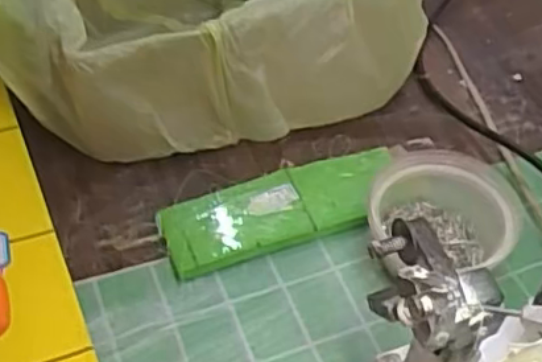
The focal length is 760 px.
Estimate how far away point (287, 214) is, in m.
0.543
